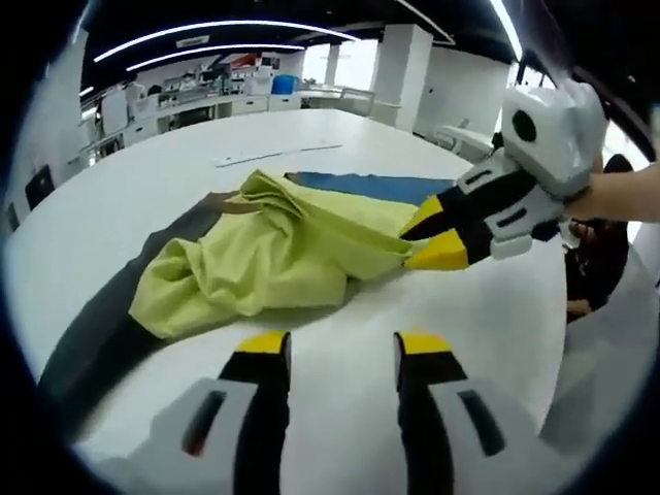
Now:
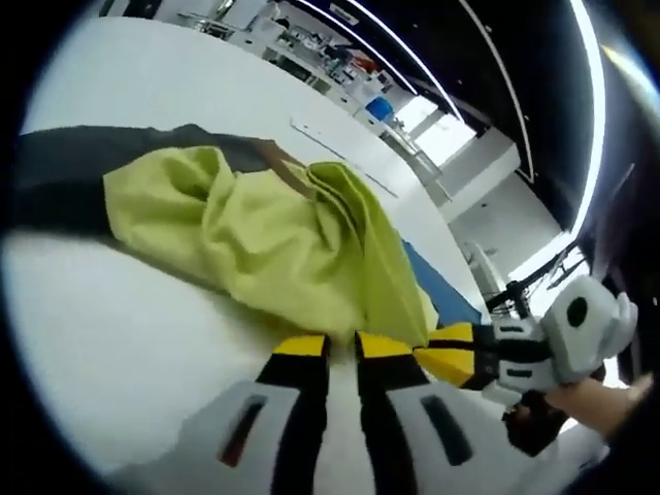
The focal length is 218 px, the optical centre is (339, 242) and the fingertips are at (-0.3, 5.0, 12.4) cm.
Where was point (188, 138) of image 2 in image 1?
[155, 244]
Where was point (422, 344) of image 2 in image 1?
[404, 257]
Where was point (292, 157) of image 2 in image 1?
[230, 192]
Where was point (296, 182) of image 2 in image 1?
[243, 206]
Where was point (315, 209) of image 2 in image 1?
[264, 215]
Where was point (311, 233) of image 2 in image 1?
[268, 235]
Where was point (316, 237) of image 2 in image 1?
[273, 235]
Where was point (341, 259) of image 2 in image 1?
[303, 235]
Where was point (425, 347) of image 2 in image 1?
[409, 255]
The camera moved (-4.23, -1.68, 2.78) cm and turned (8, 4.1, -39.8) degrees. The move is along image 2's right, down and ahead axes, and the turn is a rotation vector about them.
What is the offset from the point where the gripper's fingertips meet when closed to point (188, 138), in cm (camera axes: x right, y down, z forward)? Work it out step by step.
In image 1: (155, 244)
Lens distortion: too large to triangulate
Depth by eye ≈ 14.6 cm
Right of the camera ≈ -13.8 cm
Down from the camera ≈ -9.5 cm
Offset = (right, down, depth) - fingertips = (-13.8, -9.5, 14.6) - (-0.3, 5.0, 12.4) = (-13.5, -14.5, 2.2) cm
Between the fingers? no
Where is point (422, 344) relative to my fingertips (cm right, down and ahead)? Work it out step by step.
In image 1: (404, 257)
Lens distortion: too large to triangulate
Depth by eye ≈ 13.7 cm
Right of the camera ≈ 6.0 cm
Down from the camera ≈ 7.4 cm
Offset = (right, down, depth) - fingertips = (6.0, 7.4, 13.7) - (-0.3, 5.0, 12.4) = (6.3, 2.4, 1.3) cm
Between the fingers? no
